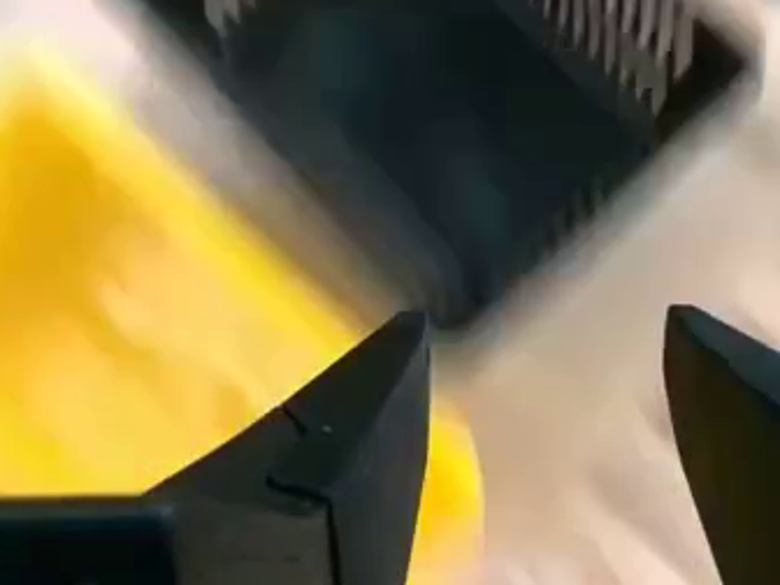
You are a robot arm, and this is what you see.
offset from gripper axis to the yellow basket at column 59, row 391: left: 14cm, down: 7cm
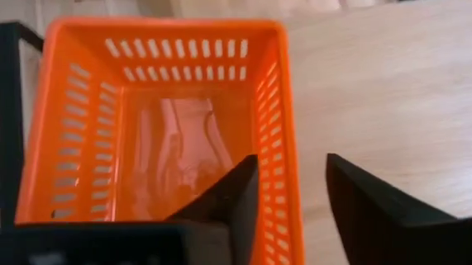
offset from gripper axis to the orange basket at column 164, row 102: left: 8cm, up: 1cm
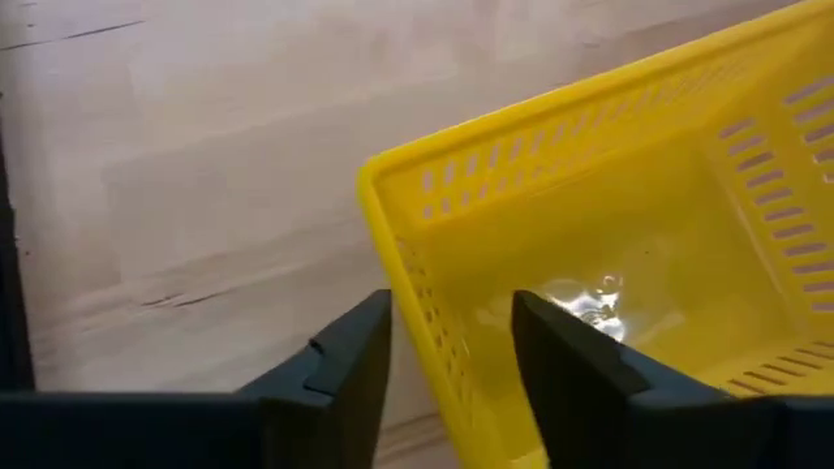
offset from gripper axis to the yellow basket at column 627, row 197: right: 7cm, up: 1cm
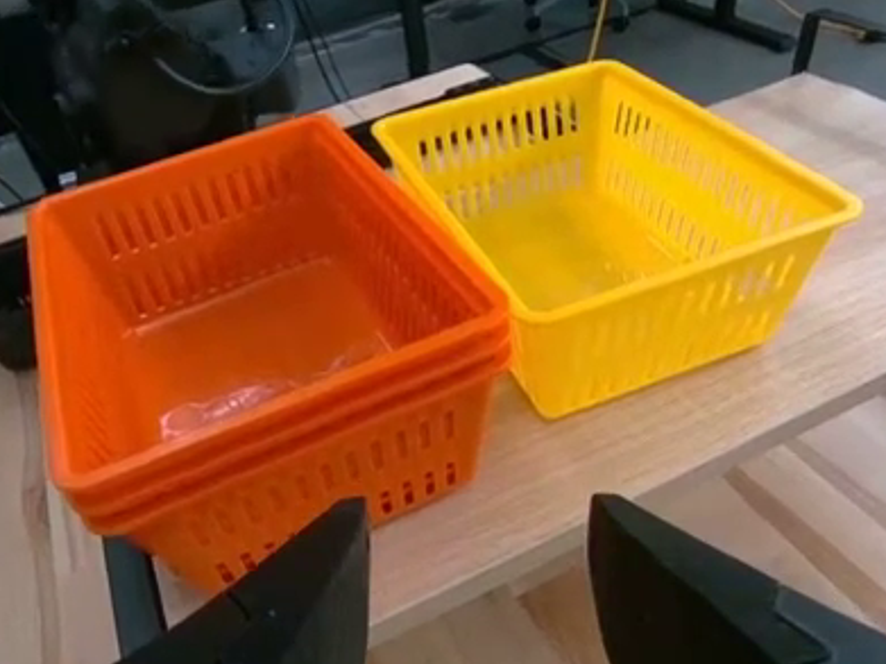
offset from gripper axis to the yellow basket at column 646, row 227: right: 9cm, up: 1cm
